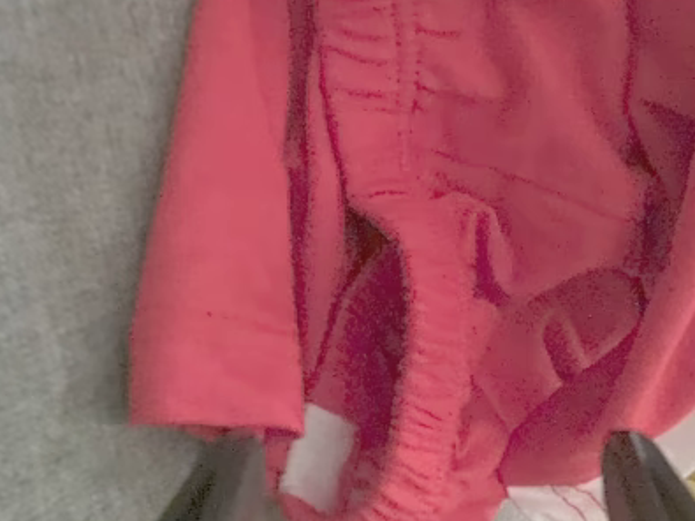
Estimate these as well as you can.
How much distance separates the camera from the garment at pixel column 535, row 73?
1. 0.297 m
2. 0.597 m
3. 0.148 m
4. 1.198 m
3
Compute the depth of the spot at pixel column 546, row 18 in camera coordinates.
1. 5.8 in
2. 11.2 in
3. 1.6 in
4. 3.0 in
1
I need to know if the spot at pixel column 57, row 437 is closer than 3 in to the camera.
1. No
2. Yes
1
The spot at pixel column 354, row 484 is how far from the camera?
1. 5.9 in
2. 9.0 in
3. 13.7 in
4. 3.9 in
1
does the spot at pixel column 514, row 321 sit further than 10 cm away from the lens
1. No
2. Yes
2
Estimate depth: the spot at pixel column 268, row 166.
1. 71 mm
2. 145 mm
2
